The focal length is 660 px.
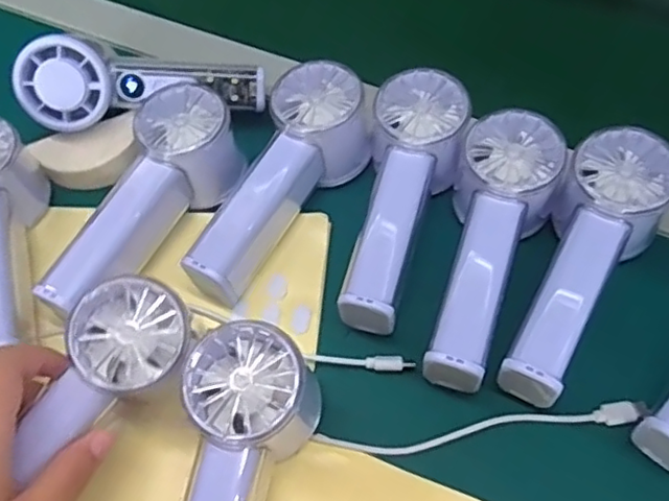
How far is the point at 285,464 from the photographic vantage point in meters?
0.324

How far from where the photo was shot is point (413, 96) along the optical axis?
38.5cm

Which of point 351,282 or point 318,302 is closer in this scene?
point 351,282

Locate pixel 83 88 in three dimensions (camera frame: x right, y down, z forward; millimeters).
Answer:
(-157, -102, 413)

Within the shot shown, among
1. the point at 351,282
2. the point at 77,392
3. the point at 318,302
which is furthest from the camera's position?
the point at 318,302

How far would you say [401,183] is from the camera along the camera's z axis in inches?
14.54

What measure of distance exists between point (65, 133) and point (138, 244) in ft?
0.348

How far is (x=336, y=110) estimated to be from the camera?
15.25 inches

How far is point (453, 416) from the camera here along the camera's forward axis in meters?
0.339

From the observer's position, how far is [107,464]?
0.337 meters

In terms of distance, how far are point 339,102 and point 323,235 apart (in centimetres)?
7.9

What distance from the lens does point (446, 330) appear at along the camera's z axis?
0.329m

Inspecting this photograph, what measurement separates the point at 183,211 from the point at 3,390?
6.15 inches

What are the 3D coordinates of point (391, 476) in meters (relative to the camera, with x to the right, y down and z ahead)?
(0.028, 0.111, 0.323)

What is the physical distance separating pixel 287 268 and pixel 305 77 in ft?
0.380

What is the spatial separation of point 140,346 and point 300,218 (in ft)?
0.430

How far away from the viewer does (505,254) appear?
0.343 meters

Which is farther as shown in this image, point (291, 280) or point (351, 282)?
point (291, 280)

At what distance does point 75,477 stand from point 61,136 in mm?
236

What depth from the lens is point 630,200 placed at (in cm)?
34.2

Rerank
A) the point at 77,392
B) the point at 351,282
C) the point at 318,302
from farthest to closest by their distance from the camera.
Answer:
1. the point at 318,302
2. the point at 351,282
3. the point at 77,392

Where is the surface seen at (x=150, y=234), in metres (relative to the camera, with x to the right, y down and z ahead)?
(-0.107, -0.009, 0.384)

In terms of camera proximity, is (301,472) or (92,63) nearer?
(301,472)
